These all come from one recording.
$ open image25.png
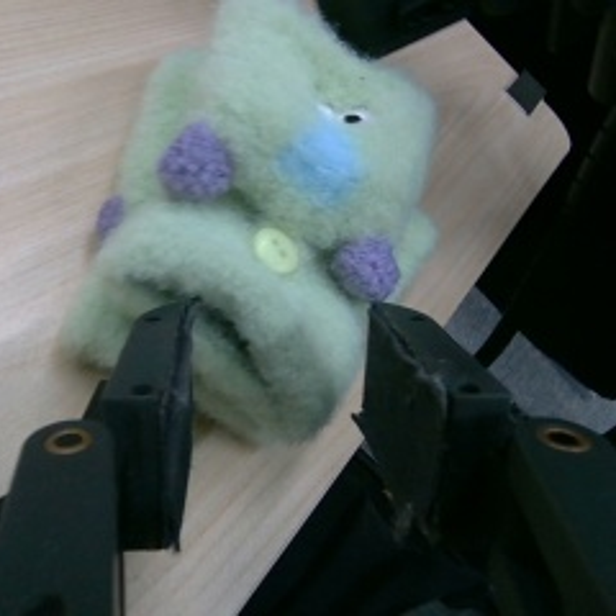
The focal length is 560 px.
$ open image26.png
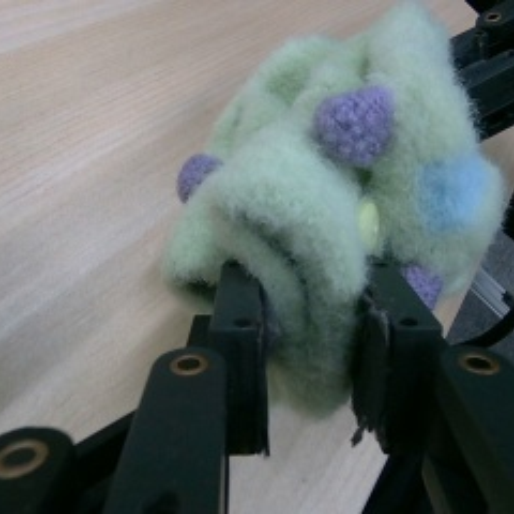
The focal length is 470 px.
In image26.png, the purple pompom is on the right.
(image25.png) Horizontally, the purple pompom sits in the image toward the left.
